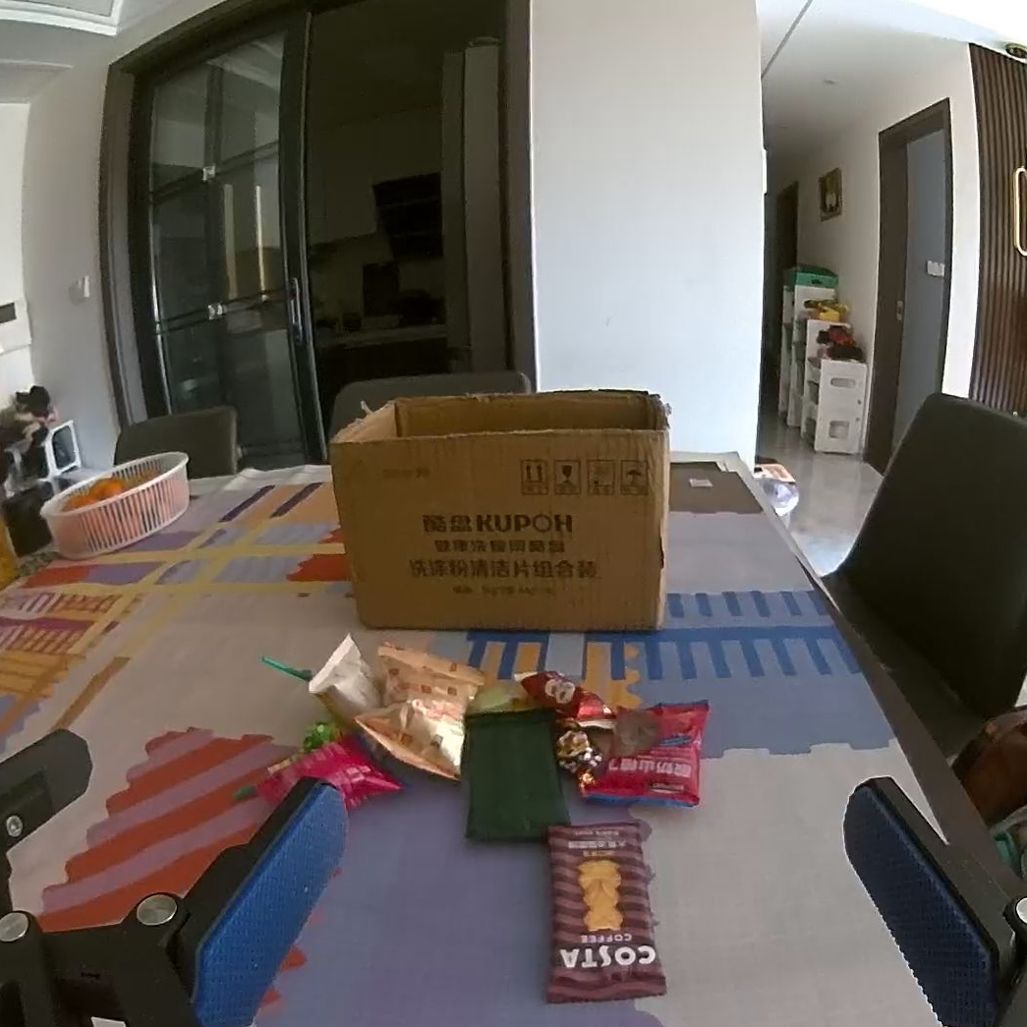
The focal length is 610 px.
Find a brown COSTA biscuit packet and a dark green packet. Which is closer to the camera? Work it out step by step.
Brown COSTA biscuit packet: pixel (600, 949), depth ≈ 21.6 cm
Dark green packet: pixel (508, 750), depth ≈ 32.1 cm
Compare the depths: 21.6 < 32.1
Closer to the camera: brown COSTA biscuit packet
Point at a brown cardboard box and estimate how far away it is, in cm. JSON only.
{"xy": [491, 511], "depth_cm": 39.6}
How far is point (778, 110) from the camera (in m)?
2.973
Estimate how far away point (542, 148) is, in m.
1.226
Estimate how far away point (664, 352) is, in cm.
149.7
